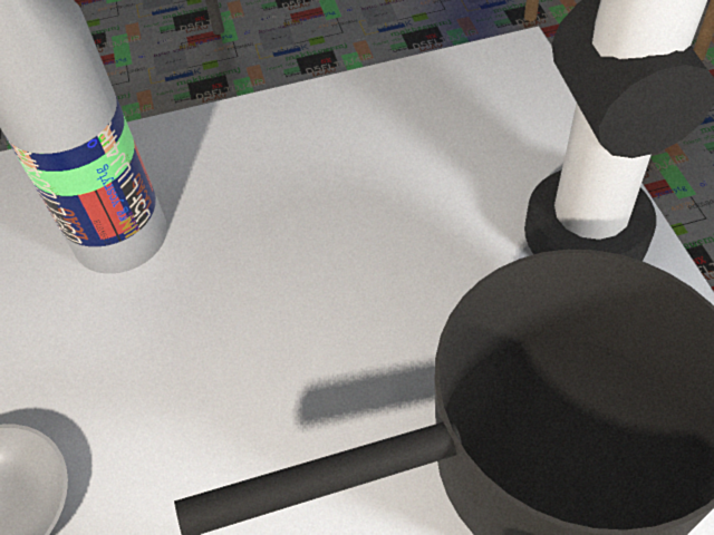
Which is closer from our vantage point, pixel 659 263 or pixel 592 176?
pixel 592 176

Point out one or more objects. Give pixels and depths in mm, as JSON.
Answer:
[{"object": "pot", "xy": [543, 409], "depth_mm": 617}]

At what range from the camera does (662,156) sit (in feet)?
5.25

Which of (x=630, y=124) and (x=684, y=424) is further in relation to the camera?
(x=684, y=424)

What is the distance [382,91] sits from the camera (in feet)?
2.76

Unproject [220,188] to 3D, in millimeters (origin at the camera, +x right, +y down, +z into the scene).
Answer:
(-131, -76, 775)

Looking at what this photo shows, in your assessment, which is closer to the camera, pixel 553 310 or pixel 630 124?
pixel 630 124

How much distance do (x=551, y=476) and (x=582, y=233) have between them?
0.666 feet

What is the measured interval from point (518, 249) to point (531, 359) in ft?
0.37

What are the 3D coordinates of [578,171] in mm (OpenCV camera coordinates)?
(171, -74, 622)

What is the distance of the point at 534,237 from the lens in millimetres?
687

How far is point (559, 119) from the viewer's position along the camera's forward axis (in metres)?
0.80

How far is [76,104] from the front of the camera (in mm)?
576

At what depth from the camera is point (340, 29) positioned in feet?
6.21

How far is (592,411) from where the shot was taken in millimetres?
613

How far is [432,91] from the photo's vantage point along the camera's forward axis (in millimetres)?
835

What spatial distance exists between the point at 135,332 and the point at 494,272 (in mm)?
315

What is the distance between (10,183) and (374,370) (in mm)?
419
